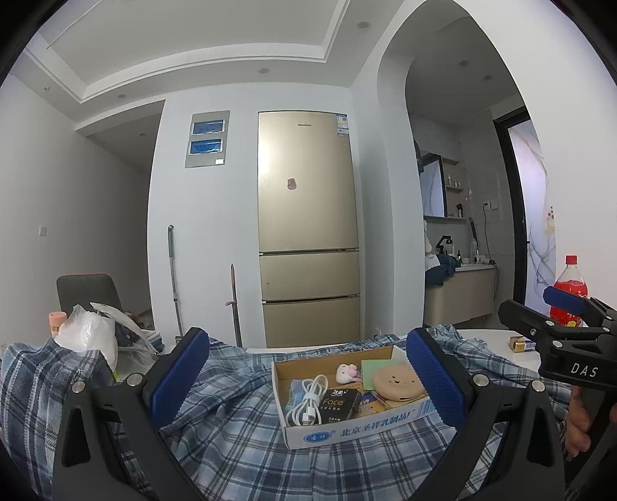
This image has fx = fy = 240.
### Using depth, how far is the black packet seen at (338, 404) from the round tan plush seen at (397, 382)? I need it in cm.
9.7 cm

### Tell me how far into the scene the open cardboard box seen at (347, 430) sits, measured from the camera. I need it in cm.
21.8 cm

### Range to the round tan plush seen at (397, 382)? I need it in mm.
291 mm

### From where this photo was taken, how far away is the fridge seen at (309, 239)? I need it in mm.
1204 mm

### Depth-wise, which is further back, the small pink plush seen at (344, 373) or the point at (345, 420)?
the small pink plush seen at (344, 373)

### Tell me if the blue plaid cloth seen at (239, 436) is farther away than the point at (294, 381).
no

